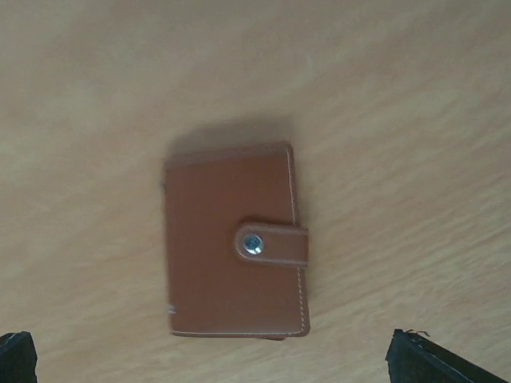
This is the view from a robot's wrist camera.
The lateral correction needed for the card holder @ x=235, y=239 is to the right.
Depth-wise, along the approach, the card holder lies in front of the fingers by 0.11 m.
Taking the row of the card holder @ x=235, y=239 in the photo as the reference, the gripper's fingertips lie below it.
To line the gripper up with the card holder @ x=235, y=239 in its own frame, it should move 0.01 m to the right and 0.03 m down.
